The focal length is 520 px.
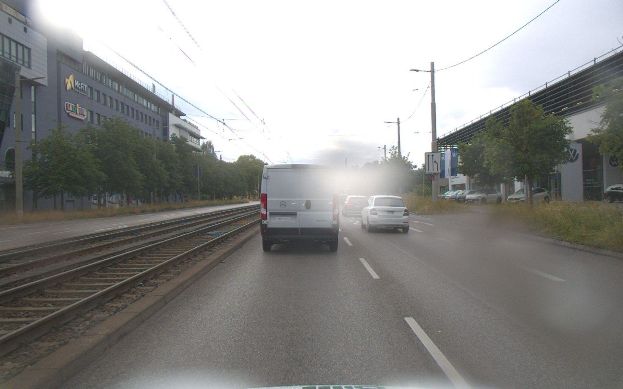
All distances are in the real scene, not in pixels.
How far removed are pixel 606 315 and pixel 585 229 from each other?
422 inches

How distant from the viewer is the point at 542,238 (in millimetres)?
18030

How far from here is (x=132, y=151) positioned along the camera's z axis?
5644 centimetres

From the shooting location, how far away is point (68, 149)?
47732mm

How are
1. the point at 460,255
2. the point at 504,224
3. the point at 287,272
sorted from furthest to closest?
the point at 504,224
the point at 460,255
the point at 287,272

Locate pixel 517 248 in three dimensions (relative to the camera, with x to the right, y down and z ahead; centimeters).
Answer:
(575, 157, 1503)

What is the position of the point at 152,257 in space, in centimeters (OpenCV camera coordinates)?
(-409, 156, 1303)

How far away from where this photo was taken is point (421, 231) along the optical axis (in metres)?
20.9

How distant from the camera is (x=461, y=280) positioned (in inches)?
365

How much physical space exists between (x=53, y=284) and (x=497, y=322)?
722 centimetres

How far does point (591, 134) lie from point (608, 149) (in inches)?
25.5

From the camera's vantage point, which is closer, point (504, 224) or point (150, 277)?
point (150, 277)

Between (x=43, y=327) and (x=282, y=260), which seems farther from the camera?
(x=282, y=260)

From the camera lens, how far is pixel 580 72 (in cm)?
5335

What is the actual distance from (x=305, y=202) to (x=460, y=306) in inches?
234

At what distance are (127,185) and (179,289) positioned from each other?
171 ft

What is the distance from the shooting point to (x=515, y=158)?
2205 centimetres

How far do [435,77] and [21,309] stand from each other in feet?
126

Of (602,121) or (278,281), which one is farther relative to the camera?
(602,121)

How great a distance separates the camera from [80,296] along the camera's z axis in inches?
322

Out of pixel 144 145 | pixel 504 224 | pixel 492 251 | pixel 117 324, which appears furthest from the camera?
pixel 144 145

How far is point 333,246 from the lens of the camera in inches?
522

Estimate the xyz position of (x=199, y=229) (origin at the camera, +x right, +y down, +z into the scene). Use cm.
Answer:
(-509, 159, 2268)
